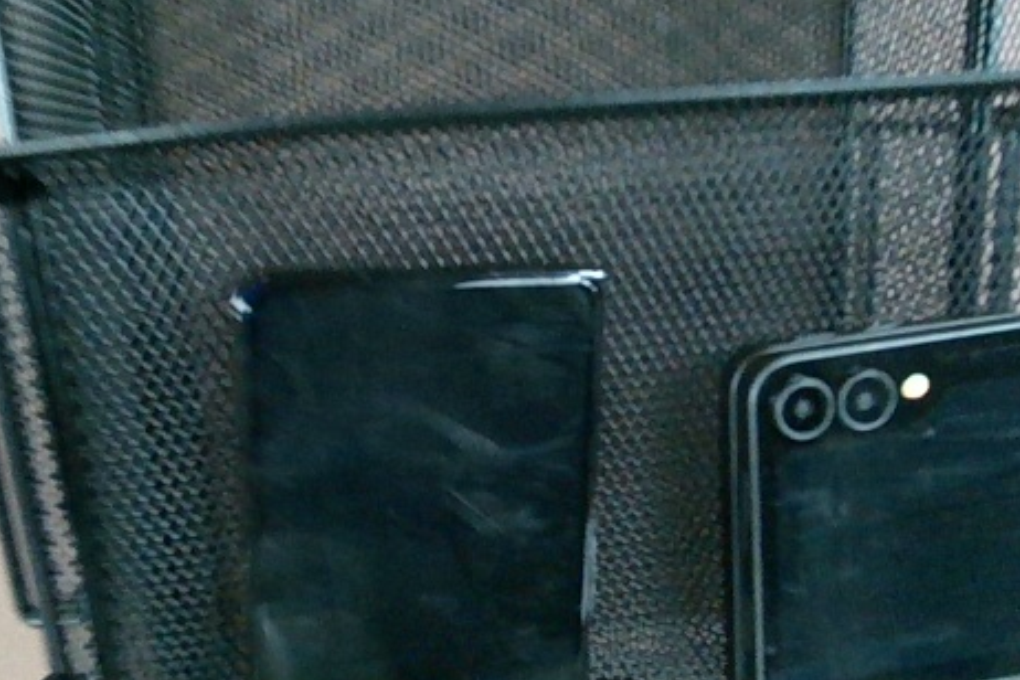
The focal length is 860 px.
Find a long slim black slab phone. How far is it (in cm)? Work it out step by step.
Position in the image: (413, 586)
Endpoints: (246, 593), (581, 593)
Size in the image = 581 − 246 = 335 px
Actual size ≈ 6.9 cm
Distance from the camera = focal length × actual size / size in the image = 860 × 6.9 / 335 = 17.7 cm
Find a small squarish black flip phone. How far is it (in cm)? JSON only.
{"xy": [904, 519], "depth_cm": 17.3}
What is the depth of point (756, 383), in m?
0.165
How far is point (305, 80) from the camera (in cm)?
28.1
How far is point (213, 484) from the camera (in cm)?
22.8
